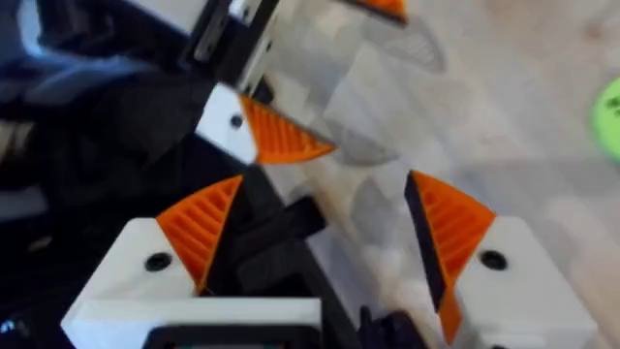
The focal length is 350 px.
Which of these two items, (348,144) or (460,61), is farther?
(348,144)

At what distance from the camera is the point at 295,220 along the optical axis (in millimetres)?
408

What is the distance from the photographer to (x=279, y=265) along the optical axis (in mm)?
412

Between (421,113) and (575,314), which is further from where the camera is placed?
(421,113)

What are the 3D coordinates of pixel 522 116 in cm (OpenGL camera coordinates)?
(20.0, 5.0, -33.9)

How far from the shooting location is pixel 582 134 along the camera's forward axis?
0.321 meters

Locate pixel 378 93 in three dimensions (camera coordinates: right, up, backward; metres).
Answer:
(0.071, 0.085, -0.396)

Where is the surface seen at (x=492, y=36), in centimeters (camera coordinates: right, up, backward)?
(17.5, 13.0, -34.7)

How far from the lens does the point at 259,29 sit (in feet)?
0.852

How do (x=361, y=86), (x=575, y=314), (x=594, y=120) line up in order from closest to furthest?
(x=575, y=314) → (x=594, y=120) → (x=361, y=86)

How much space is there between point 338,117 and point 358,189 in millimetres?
87

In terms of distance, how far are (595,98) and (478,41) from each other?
11.5 cm

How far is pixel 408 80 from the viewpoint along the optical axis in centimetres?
38.1

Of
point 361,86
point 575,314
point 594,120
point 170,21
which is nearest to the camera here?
point 575,314

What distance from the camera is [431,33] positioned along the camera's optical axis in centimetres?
36.9

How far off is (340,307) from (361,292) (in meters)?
0.031

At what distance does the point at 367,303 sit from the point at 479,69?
0.284m

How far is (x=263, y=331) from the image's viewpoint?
0.094m

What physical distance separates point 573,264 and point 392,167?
189mm

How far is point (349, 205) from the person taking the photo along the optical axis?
417mm

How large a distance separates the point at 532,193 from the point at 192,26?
0.330 meters

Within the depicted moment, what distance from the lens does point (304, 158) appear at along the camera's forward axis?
238 mm
